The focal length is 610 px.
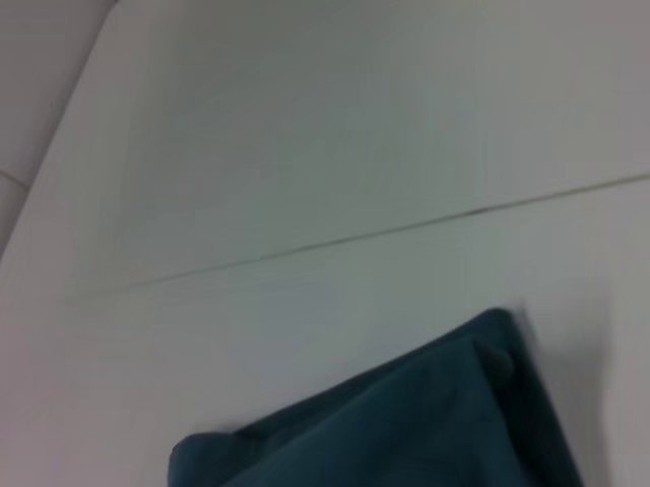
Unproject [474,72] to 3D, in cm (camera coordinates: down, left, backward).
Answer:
(-13.1, -10.8, -46.5)

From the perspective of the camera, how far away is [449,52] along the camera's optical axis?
49.5 cm

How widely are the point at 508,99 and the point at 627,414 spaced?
0.23 m

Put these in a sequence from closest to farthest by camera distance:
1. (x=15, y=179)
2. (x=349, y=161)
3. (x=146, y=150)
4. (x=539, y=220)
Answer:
(x=539, y=220) < (x=349, y=161) < (x=146, y=150) < (x=15, y=179)

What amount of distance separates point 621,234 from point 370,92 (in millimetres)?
264

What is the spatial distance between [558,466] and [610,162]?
17.4 cm

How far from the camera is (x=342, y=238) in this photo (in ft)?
1.52

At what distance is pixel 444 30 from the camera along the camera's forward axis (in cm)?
51.2

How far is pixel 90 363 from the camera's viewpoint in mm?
589

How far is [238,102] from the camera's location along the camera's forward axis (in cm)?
66.4

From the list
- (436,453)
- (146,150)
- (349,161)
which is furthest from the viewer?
(146,150)

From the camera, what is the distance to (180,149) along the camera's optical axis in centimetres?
69.3

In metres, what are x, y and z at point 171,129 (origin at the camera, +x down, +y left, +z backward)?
(-0.138, 0.190, -0.732)

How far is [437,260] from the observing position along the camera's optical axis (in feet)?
1.31

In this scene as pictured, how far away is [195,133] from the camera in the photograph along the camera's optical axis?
68.8cm

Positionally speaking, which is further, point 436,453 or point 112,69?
point 112,69

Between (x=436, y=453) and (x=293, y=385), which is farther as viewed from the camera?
(x=293, y=385)

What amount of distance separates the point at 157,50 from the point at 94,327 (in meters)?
0.44

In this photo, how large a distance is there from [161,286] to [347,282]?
223mm

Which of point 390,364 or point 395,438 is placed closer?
point 395,438

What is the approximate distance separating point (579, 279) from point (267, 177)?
1.012ft

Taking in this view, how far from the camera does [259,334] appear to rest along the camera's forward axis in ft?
1.53

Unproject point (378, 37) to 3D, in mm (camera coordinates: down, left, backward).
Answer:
(-191, -43, -566)
